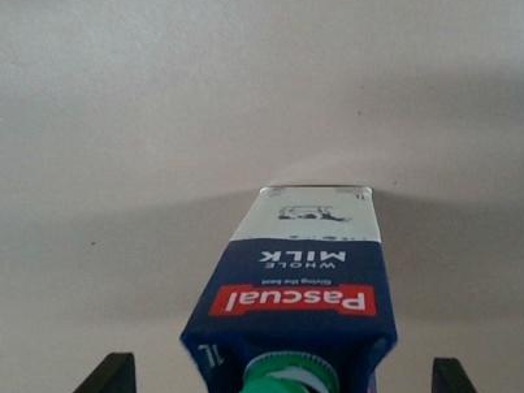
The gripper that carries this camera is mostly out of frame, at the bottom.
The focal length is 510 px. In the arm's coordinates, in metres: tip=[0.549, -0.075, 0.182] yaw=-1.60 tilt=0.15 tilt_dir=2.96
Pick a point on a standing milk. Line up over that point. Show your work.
Standing milk: at (293, 376)
Spot straight below the gripper: (284, 384)
Offset right in the image ≈ 0.004 m
Offset up in the image ≈ 0.009 m
Image right, in the arm's axes = (cos(yaw), sin(yaw)) = (cos(-1.60), sin(-1.60)) = (-0.029, -1.000)
Image up, in the arm's axes = (-sin(yaw), cos(yaw)) = (1.000, -0.029)
Move = offset right * image right + offset up * image up = 0.004 * (-0.029, -1.000) + 0.009 * (1.000, -0.029) = (0.009, -0.004) m
Goal = tip + move = (0.549, -0.075) + (0.009, -0.004) = (0.558, -0.079) m
Length of the move = sqrt(0.009^2 + (-0.004)^2) = 0.010 m
Already lined up (within 0.02 m)? 0.010 < 0.02, so yes
